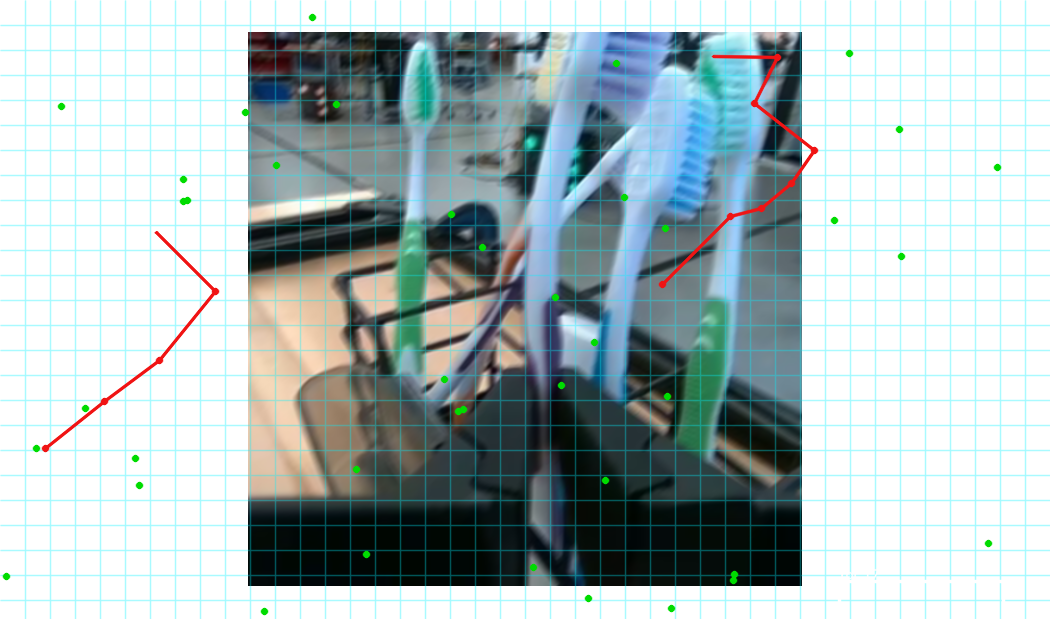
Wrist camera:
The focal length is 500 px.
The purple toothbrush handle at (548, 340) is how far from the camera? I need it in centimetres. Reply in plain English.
Looks like 9.9 centimetres.

